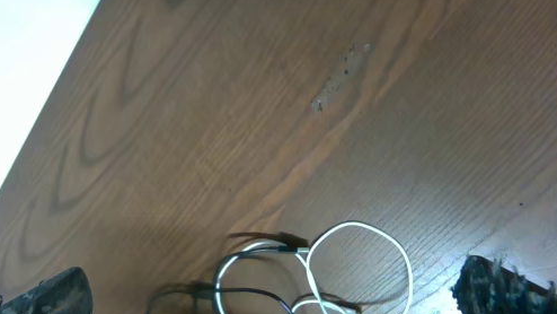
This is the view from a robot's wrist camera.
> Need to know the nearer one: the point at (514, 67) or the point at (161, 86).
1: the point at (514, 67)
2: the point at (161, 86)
1
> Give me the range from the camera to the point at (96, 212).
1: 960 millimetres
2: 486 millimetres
2
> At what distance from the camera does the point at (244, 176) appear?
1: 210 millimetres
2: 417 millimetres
2
